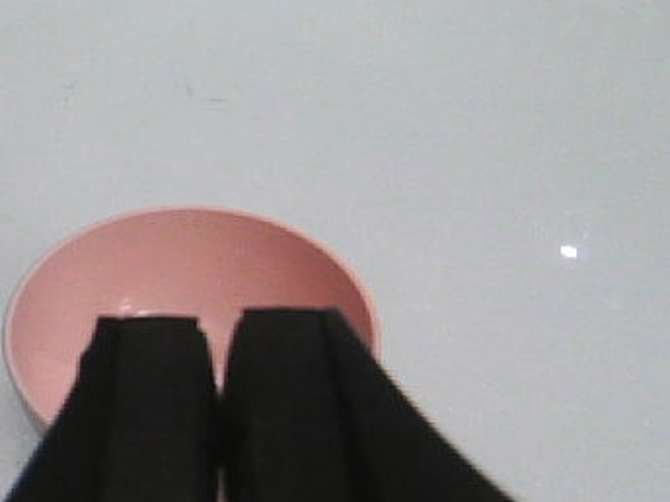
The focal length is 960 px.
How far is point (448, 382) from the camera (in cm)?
40.1
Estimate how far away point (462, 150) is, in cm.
55.1
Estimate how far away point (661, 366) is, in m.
0.412
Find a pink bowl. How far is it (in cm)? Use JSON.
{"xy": [205, 263], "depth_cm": 40.3}
